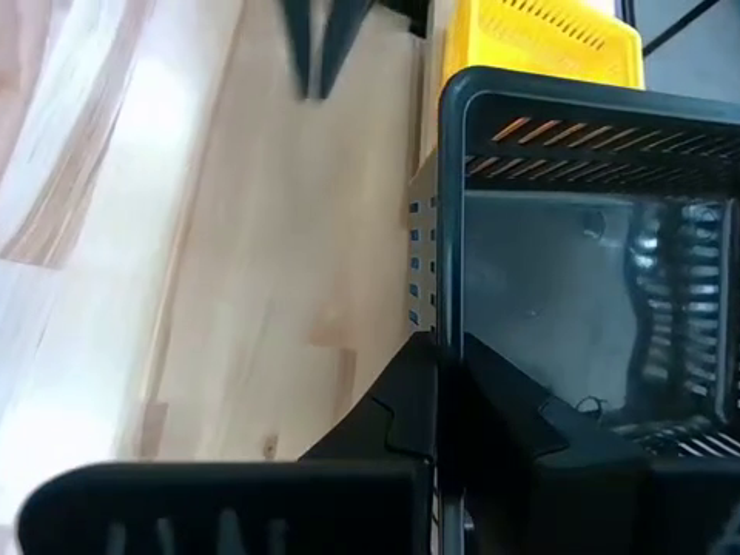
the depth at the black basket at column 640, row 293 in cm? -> 18.7 centimetres
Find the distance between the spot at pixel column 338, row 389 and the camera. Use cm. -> 33.0 centimetres
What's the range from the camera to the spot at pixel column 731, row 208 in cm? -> 19.4 centimetres
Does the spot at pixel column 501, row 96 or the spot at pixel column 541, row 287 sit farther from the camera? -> The spot at pixel column 541, row 287
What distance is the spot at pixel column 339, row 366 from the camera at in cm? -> 33.4 centimetres
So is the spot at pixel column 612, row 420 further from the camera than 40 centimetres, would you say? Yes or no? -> No
